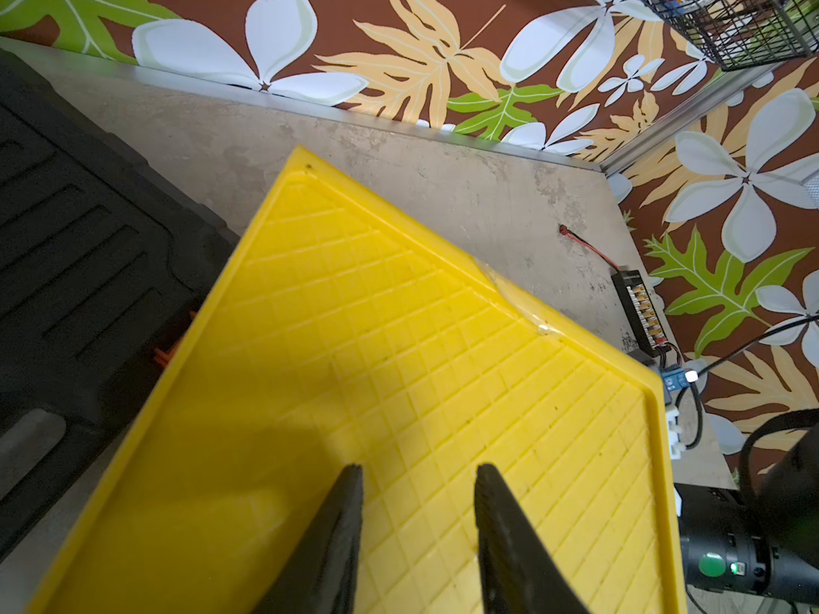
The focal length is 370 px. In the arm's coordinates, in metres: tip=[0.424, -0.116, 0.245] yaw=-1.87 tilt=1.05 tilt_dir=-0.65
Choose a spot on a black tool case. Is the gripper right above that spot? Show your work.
Black tool case: pixel (59, 258)
Where the gripper would land: (408, 486)
Error right in the image ≈ -0.134 m
Error up in the image ≈ 0.099 m
Image right, in the arm's axes = (cos(yaw), sin(yaw)) = (cos(-1.87), sin(-1.87)) = (-0.295, -0.956)
Image up, in the arm's axes = (-sin(yaw), cos(yaw)) = (0.956, -0.295)
Move = error right × image right + error up × image up = -0.134 × (-0.295, -0.956) + 0.099 × (0.956, -0.295) = (0.134, 0.099) m
Target = tip + move = (0.424, -0.116) + (0.134, 0.099) = (0.558, -0.017) m
Length of the move = √(0.134² + 0.099²) = 0.167 m
Lined up (within 0.02 m)? 0.167 ≥ 0.02, so no
